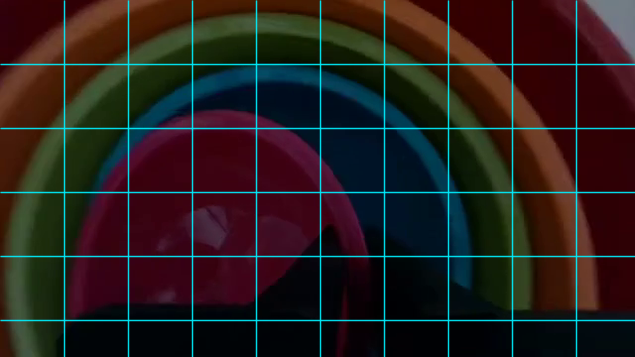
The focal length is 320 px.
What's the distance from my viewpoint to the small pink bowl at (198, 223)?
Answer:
Somewhere near 12.3 cm.
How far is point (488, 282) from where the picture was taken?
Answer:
Its depth is about 11.7 cm.
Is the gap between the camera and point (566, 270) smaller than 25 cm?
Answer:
Yes.
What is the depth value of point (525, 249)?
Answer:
It's roughly 10.9 cm from the lens.
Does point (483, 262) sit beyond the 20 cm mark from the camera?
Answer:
No.
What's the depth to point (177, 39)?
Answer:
It's 11.7 cm away.
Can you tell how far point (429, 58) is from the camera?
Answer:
I'd estimate 10.8 cm.
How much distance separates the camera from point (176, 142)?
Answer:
Depth: 11.0 cm.
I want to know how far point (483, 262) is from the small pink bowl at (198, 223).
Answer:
Best guess: 10.7 cm.
